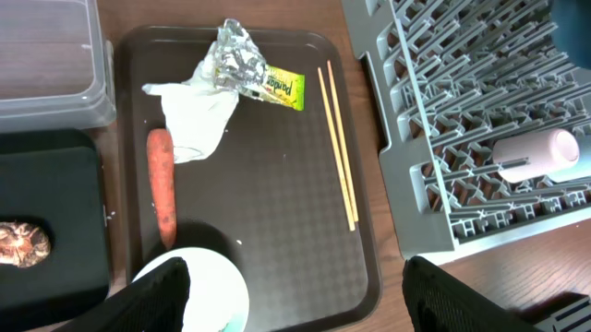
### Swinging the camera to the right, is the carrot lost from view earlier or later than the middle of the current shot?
earlier

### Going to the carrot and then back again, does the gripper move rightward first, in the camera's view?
no

